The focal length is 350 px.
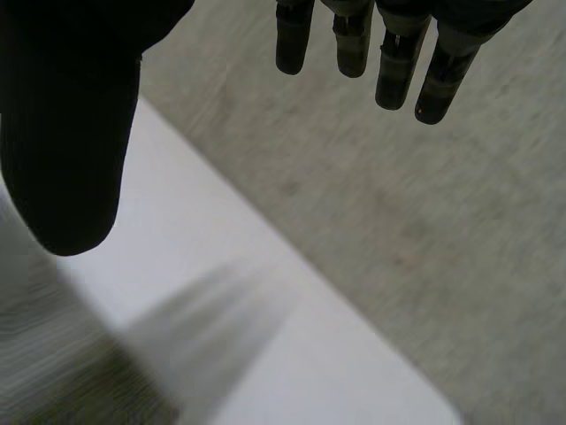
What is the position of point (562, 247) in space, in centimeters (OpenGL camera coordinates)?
(36.6, -4.9, -44.7)

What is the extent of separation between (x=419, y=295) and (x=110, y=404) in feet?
1.44

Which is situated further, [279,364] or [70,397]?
[279,364]

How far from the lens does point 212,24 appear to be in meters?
0.57

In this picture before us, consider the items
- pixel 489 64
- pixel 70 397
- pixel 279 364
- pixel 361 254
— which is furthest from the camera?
pixel 361 254

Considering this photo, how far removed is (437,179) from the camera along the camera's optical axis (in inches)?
19.22

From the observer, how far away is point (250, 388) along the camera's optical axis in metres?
0.30

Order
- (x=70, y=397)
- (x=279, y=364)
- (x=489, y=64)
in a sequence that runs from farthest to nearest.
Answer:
(x=489, y=64)
(x=279, y=364)
(x=70, y=397)

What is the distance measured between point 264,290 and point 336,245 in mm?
172

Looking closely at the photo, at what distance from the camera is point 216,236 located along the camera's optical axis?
1.494 ft

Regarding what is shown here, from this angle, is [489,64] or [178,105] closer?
[489,64]

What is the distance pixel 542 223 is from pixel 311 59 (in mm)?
390

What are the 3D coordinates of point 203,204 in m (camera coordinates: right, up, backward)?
(-0.109, 0.008, -0.500)

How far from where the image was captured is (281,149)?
0.56m

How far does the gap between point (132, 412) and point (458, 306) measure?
0.45 meters

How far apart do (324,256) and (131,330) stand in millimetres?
351

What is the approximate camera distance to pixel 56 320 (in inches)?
9.52

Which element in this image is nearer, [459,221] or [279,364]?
[279,364]

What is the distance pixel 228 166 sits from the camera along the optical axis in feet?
1.98

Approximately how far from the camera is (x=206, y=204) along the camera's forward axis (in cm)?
50.2

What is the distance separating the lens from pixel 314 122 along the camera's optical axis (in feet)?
1.77

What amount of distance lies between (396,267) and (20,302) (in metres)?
0.46

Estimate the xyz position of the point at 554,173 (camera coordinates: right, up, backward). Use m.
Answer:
(0.348, 0.046, -0.436)
